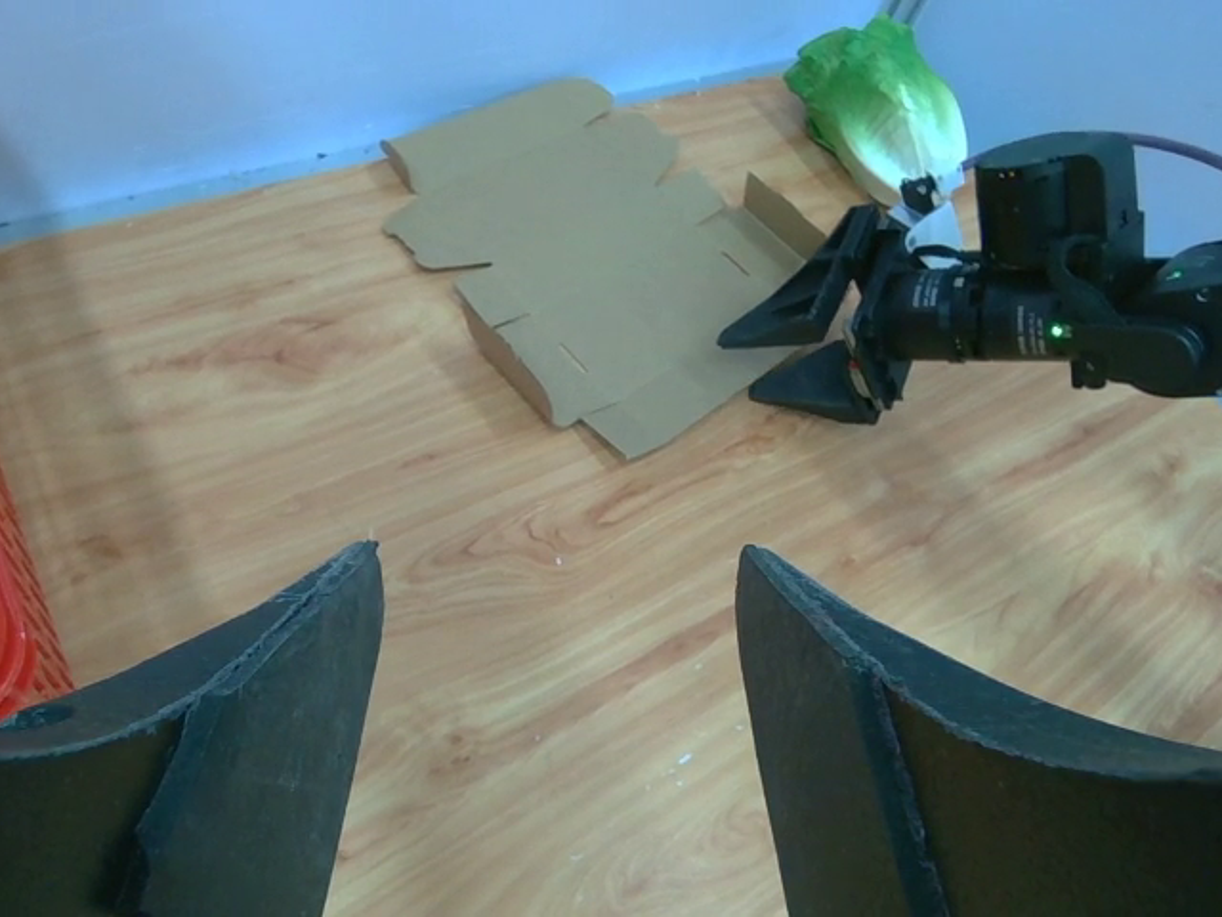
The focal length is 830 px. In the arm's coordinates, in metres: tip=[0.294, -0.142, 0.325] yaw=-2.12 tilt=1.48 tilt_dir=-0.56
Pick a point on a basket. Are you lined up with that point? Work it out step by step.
Basket: at (0, 669)
Spot straight below the gripper: (458, 845)
Offset right in the image ≈ -0.123 m
Offset up in the image ≈ 0.000 m
Image right, in the arm's axes = (cos(yaw), sin(yaw)) = (cos(-2.12), sin(-2.12)) = (-0.522, -0.853)
Image up, in the arm's axes = (-sin(yaw), cos(yaw)) = (0.853, -0.522)
Move = offset right * image right + offset up * image up = -0.123 * (-0.522, -0.853) + 0.000 * (0.853, -0.522) = (0.064, 0.105) m
New position = tip + move = (0.294, -0.142) + (0.064, 0.105) = (0.358, -0.037) m
Length of the move = sqrt(0.064^2 + 0.105^2) = 0.123 m
Lined up (within 0.02 m)? 0.123 >= 0.02, so no
